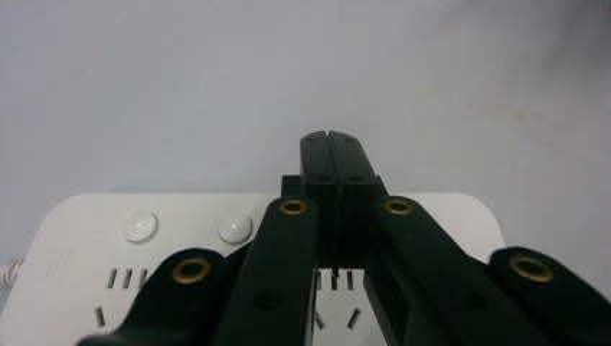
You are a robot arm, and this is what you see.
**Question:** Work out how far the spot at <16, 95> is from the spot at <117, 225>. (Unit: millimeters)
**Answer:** 170

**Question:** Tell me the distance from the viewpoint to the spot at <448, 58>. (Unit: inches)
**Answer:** 9.2

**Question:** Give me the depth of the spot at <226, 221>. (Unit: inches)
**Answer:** 5.5

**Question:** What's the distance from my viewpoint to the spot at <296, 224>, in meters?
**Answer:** 0.069

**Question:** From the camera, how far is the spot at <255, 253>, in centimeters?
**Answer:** 6.1

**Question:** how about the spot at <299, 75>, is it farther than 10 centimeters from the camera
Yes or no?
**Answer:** Yes.

